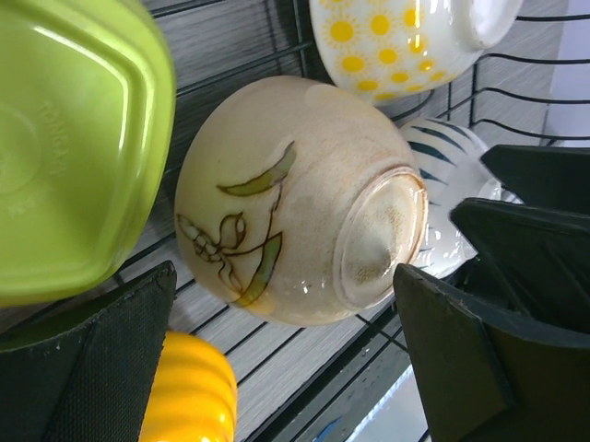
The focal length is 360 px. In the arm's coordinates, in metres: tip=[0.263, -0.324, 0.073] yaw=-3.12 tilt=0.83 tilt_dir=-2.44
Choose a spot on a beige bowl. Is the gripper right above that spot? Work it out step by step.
Beige bowl: pixel (301, 204)
Spot straight below the gripper: (287, 267)
Error right in the image ≈ -0.006 m (measured in the arm's xy plane; from this camera angle, the point appears right of the landing spot)
Error up in the image ≈ 0.033 m
Image right, in the arm's axes = (cos(yaw), sin(yaw)) = (cos(-3.12), sin(-3.12)) = (-1.000, -0.022)
Image up, in the arm's axes = (-sin(yaw), cos(yaw)) = (0.022, -1.000)
Move = error right × image right + error up × image up = -0.006 × (-1.000, -0.022) + 0.033 × (0.022, -1.000) = (0.007, -0.033) m
Goal = tip + move = (0.263, -0.324) + (0.007, -0.033) = (0.270, -0.357) m
Length of the move = √(0.007² + (-0.033)²) = 0.034 m
Lined up (within 0.02 m)? 0.034 ≥ 0.02, so no
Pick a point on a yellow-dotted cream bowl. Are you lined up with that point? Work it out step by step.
Yellow-dotted cream bowl: pixel (385, 50)
Spot straight below the gripper: (287, 267)
Error right in the image ≈ 0.060 m
Error up in the image ≈ 0.084 m
Image right, in the arm's axes = (cos(yaw), sin(yaw)) = (cos(-3.12), sin(-3.12)) = (-1.000, -0.022)
Image up, in the arm's axes = (-sin(yaw), cos(yaw)) = (0.022, -1.000)
Move = error right × image right + error up × image up = 0.060 × (-1.000, -0.022) + 0.084 × (0.022, -1.000) = (-0.058, -0.085) m
Goal = tip + move = (0.263, -0.324) + (-0.058, -0.085) = (0.205, -0.409) m
Length of the move = √((-0.058)² + (-0.085)²) = 0.103 m
Lined up (within 0.02 m)? 0.103 ≥ 0.02, so no
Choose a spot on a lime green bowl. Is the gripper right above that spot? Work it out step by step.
Lime green bowl: pixel (88, 87)
Spot straight below the gripper: (287, 267)
Error right in the image ≈ -0.063 m
Error up in the image ≈ 0.070 m
Image right, in the arm's axes = (cos(yaw), sin(yaw)) = (cos(-3.12), sin(-3.12)) = (-1.000, -0.022)
Image up, in the arm's axes = (-sin(yaw), cos(yaw)) = (0.022, -1.000)
Move = error right × image right + error up × image up = -0.063 × (-1.000, -0.022) + 0.070 × (0.022, -1.000) = (0.065, -0.069) m
Goal = tip + move = (0.263, -0.324) + (0.065, -0.069) = (0.328, -0.393) m
Length of the move = √(0.065² + (-0.069)²) = 0.095 m
Lined up (within 0.02 m)? 0.095 ≥ 0.02, so no
